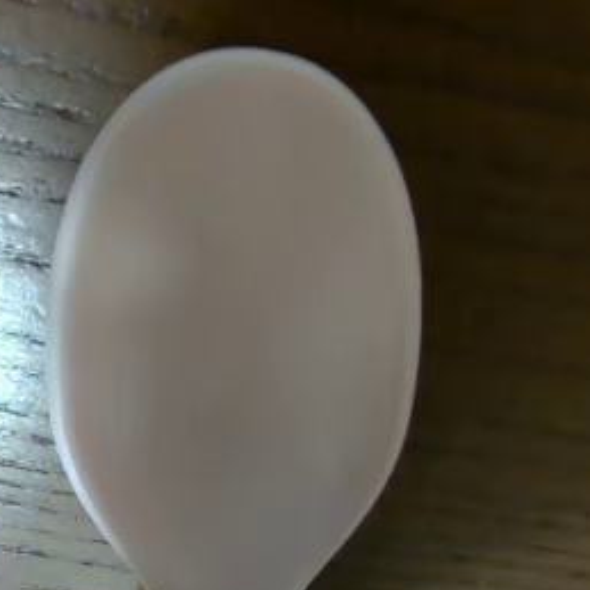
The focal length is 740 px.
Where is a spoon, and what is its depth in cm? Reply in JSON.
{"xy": [233, 285], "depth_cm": 6.2}
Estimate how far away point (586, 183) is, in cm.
6.3
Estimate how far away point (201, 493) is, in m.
0.07
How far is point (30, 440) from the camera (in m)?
0.08
